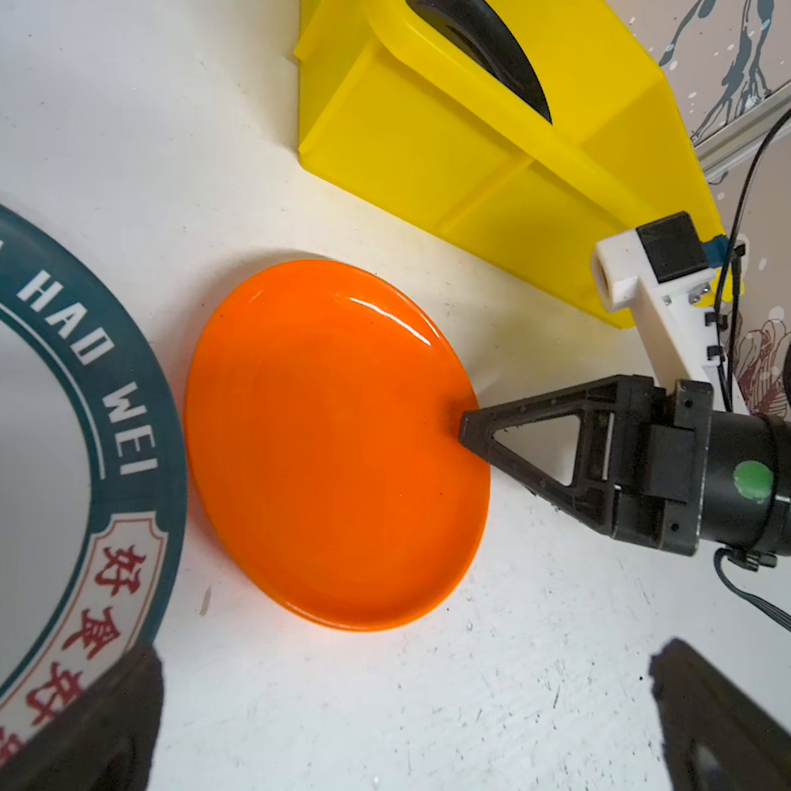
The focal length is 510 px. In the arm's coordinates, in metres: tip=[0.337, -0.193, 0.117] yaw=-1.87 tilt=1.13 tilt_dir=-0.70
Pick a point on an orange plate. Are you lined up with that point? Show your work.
Orange plate: pixel (342, 486)
Spot straight below the gripper: (205, 673)
Error right in the image ≈ 0.043 m
Error up in the image ≈ 0.067 m
Image right, in the arm's axes = (cos(yaw), sin(yaw)) = (cos(-1.87), sin(-1.87)) = (-0.295, -0.956)
Image up, in the arm's axes = (-sin(yaw), cos(yaw)) = (0.956, -0.295)
Move = error right × image right + error up × image up = 0.043 × (-0.295, -0.956) + 0.067 × (0.956, -0.295) = (0.051, -0.061) m
New position = tip + move = (0.337, -0.193) + (0.051, -0.061) = (0.388, -0.254) m
Length of the move = √(0.051² + (-0.061)²) = 0.080 m
Lined up (within 0.02 m)? 0.080 ≥ 0.02, so no
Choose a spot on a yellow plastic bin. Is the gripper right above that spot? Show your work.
Yellow plastic bin: pixel (417, 133)
Spot straight below the gripper: (205, 673)
Error right in the image ≈ 0.038 m
Error up in the image ≈ 0.217 m
Image right, in the arm's axes = (cos(yaw), sin(yaw)) = (cos(-1.87), sin(-1.87)) = (-0.295, -0.956)
Image up, in the arm's axes = (-sin(yaw), cos(yaw)) = (0.956, -0.295)
Move = error right × image right + error up × image up = 0.038 × (-0.295, -0.956) + 0.217 × (0.956, -0.295) = (0.196, -0.100) m
New position = tip + move = (0.337, -0.193) + (0.196, -0.100) = (0.533, -0.293) m
Length of the move = √(0.196² + (-0.100)²) = 0.220 m
Lined up (within 0.02 m)? 0.220 ≥ 0.02, so no
